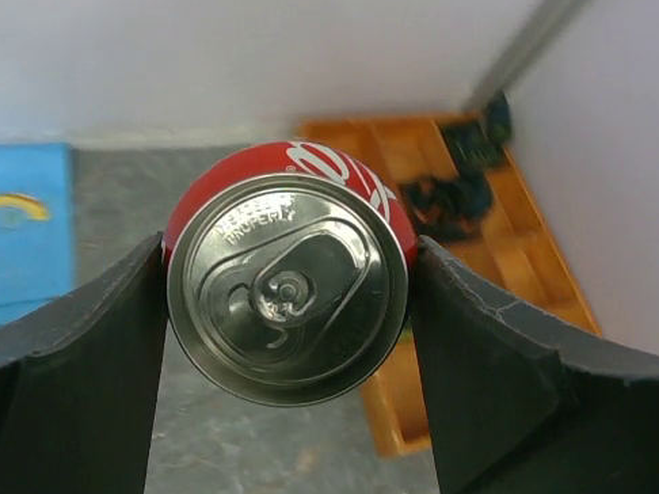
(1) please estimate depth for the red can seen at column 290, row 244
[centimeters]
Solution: 11.7 centimeters.
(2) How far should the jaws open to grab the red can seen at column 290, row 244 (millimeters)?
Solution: 56 millimeters.
